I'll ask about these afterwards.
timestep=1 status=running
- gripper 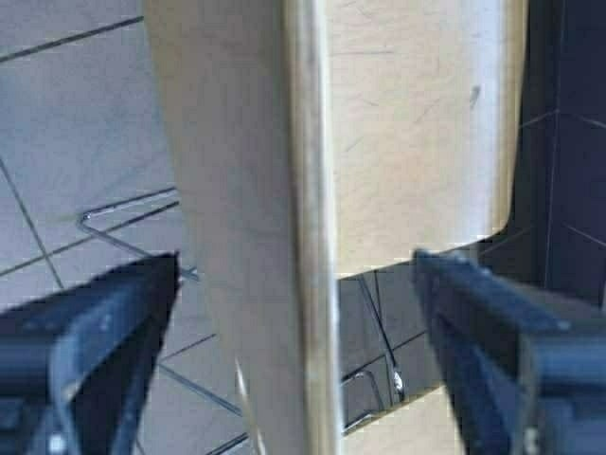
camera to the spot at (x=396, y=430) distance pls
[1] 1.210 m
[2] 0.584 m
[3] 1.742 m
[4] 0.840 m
[4] 0.840 m
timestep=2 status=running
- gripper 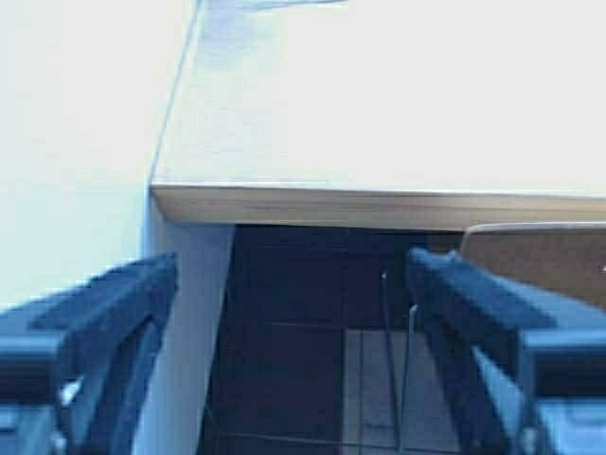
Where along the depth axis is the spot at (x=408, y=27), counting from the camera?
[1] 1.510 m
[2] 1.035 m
[2] 1.035 m
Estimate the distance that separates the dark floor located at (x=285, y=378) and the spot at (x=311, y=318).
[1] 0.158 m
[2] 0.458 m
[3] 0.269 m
[1] 0.158 m
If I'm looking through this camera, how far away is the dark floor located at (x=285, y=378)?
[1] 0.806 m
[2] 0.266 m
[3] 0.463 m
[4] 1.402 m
[4] 1.402 m
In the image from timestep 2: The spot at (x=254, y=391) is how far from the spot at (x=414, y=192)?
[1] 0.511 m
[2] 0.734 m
[2] 0.734 m
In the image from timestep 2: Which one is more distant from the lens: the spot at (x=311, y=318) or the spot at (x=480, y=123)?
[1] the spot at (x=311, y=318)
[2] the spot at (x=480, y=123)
[1] the spot at (x=311, y=318)
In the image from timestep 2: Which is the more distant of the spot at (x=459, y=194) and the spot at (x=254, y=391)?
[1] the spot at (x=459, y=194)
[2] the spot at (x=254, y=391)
[2] the spot at (x=254, y=391)
